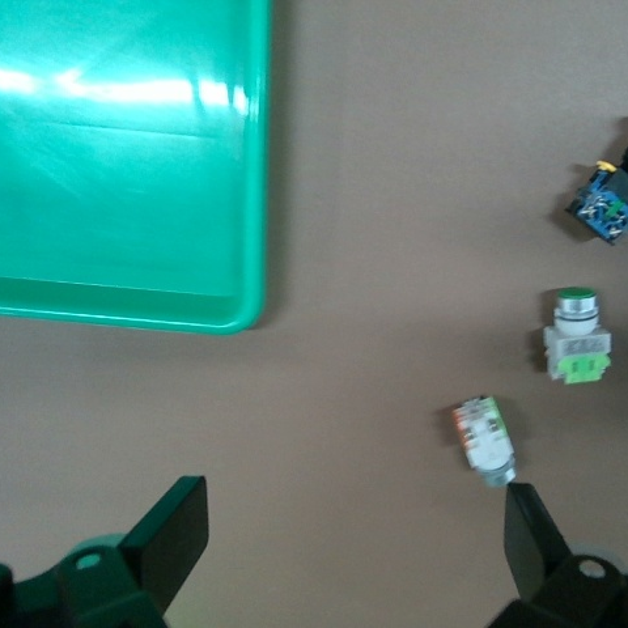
what sideways move puts the gripper in line with the green tray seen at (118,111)?
[1] 16.3 cm to the left
[2] 16.3 cm to the right
[1]
How far must the jaws travel forward to reach the level of the green tray?
[1] 29.8 cm
[2] 10.2 cm
[3] 50.9 cm
[4] 17.4 cm
[4]
wrist camera vertical offset from the tool axis to the green tray
[1] 18.1 cm up
[2] 18.1 cm down
[1]
